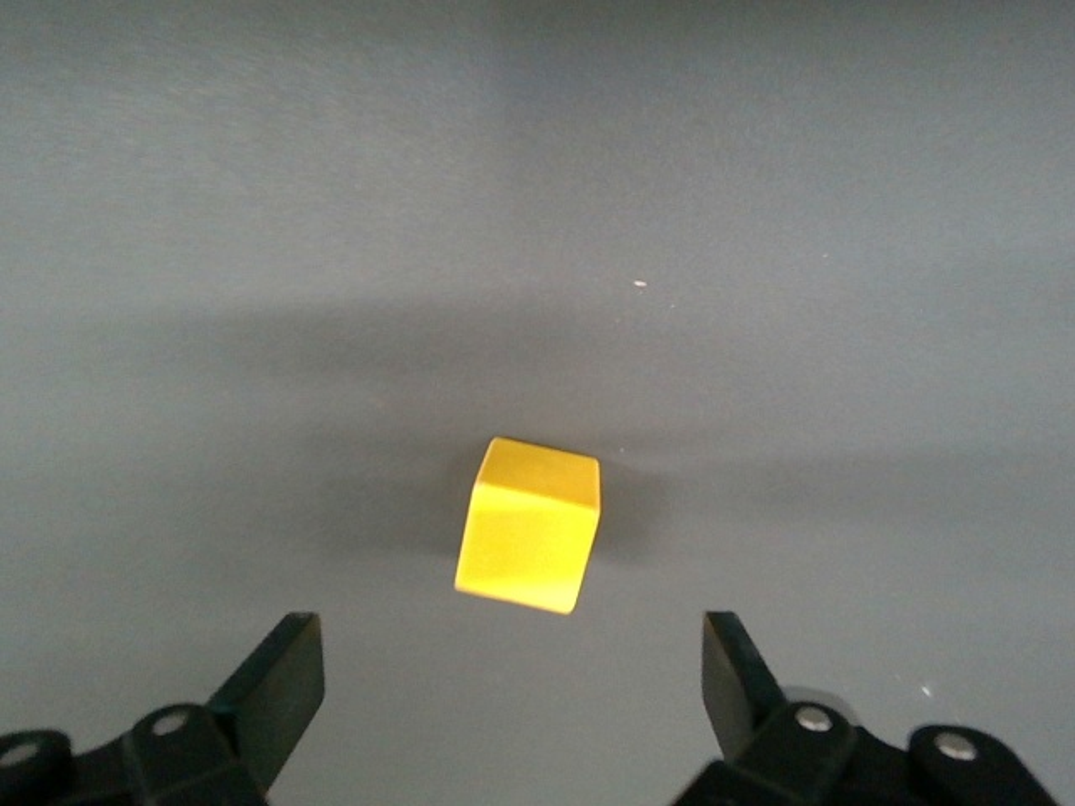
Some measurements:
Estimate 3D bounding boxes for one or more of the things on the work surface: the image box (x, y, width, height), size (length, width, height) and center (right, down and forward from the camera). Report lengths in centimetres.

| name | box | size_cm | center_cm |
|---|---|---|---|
| yellow cube | [455, 438, 145, 177] | [4.8, 4.8, 6.0] | [-0.3, 4.5, 27.3] |

